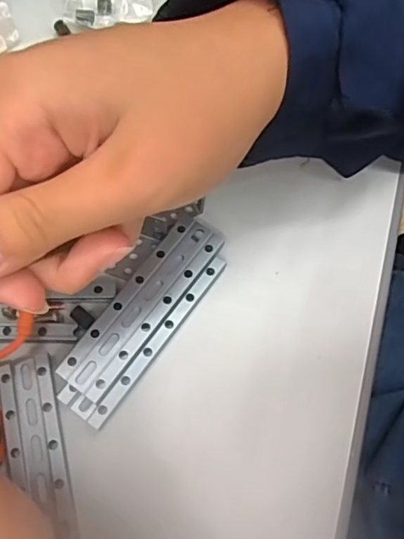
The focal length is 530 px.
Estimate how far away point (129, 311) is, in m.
0.237
